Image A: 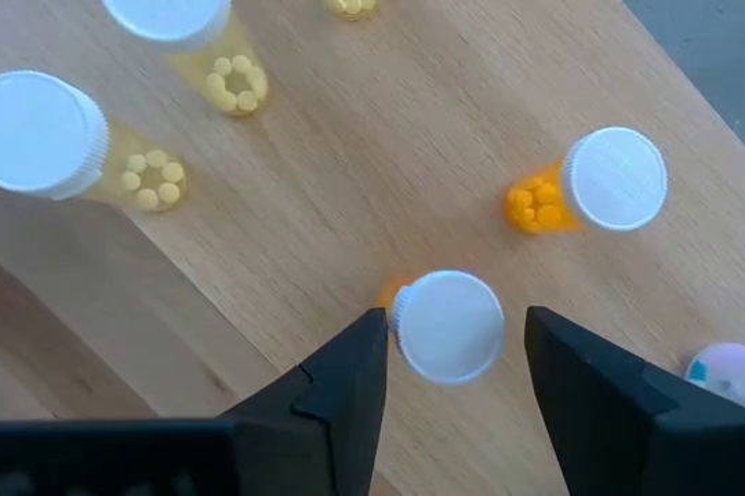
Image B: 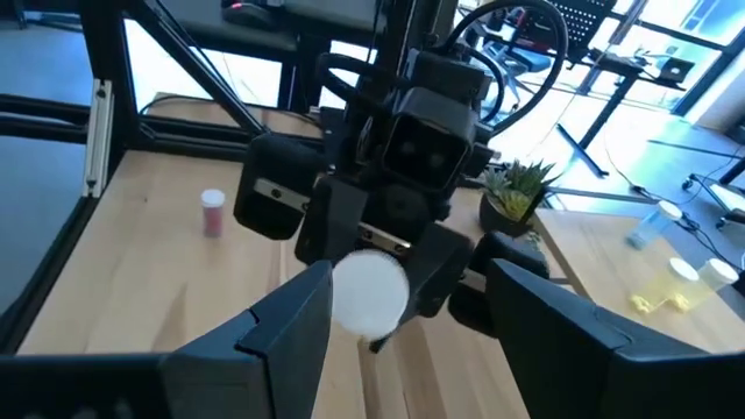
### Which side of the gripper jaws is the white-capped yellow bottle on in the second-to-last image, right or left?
left

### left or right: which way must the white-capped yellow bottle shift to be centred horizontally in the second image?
left

